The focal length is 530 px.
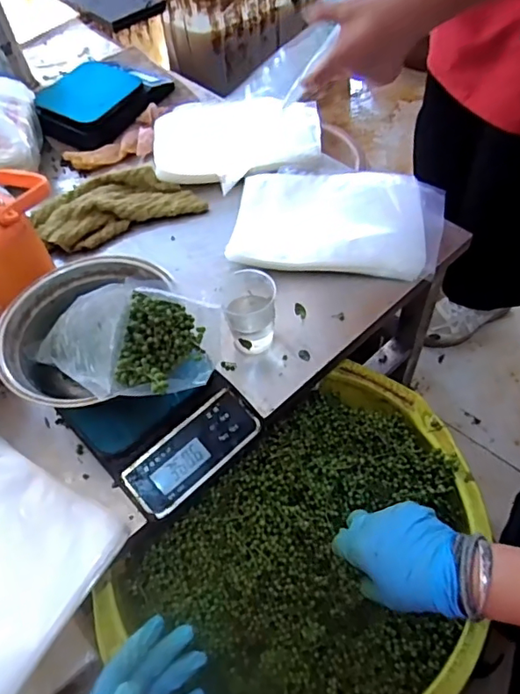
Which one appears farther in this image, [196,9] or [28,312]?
[196,9]

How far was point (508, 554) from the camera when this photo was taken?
40.7 centimetres

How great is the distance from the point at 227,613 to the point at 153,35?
136.9 centimetres

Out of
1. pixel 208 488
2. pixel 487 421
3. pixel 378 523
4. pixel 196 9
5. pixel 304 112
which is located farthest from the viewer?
pixel 196 9

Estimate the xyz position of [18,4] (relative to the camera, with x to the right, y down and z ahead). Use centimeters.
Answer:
(-71.5, -101.0, 156.7)

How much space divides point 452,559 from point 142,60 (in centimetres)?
105.1

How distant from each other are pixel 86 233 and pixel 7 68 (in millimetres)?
487

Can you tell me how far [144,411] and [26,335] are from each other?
16.0 centimetres

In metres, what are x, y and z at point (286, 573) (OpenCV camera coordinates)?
(0.026, 0.221, 0.519)

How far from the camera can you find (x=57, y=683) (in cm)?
58.9

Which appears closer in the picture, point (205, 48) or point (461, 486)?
point (461, 486)

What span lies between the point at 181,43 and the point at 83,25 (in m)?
0.458

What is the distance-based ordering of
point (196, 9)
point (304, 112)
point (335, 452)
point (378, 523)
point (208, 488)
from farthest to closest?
point (196, 9) → point (304, 112) → point (335, 452) → point (208, 488) → point (378, 523)

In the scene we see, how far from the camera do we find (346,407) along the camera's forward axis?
25.45 inches

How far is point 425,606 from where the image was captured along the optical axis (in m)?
0.426

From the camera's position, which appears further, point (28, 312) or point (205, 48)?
point (205, 48)

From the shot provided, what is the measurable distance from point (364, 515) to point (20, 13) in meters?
1.780

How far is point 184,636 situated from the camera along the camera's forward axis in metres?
0.476

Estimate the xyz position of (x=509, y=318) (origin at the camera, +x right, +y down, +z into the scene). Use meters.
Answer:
(0.548, -0.063, 1.168)

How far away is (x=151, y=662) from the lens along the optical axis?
45.6 centimetres

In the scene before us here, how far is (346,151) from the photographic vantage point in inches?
48.39

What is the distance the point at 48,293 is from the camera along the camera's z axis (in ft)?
1.938

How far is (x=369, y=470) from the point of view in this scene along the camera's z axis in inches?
23.72
